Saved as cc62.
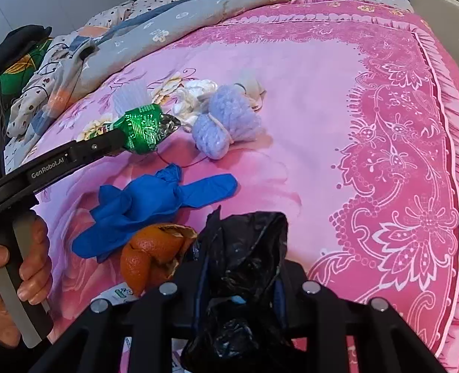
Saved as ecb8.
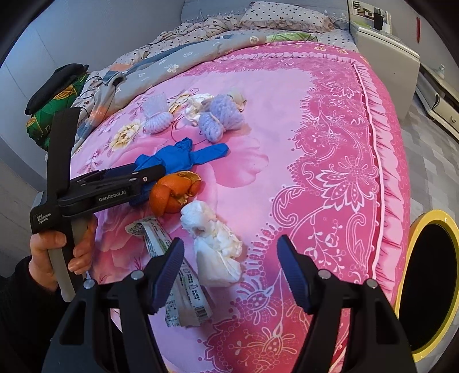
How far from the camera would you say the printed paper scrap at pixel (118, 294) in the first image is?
around 154 millimeters

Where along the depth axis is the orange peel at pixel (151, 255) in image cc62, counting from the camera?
around 153 millimeters

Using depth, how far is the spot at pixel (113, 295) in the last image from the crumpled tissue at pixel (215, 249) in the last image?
around 90 millimeters

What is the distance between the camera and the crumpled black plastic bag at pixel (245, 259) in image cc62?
around 86 millimeters

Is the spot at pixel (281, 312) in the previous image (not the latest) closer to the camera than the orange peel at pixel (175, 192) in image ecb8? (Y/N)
Y

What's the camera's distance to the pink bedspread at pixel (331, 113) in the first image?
around 222 millimeters

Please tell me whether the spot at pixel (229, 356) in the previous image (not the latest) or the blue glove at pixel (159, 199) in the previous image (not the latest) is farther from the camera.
the blue glove at pixel (159, 199) in the previous image (not the latest)

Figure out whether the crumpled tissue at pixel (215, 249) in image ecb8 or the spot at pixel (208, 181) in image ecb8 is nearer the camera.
the crumpled tissue at pixel (215, 249) in image ecb8

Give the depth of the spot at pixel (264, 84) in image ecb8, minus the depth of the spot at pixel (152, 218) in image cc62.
147 millimeters

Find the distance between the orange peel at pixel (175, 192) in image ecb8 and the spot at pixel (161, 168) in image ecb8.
around 40 millimeters

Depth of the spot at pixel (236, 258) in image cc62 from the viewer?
around 87 millimeters

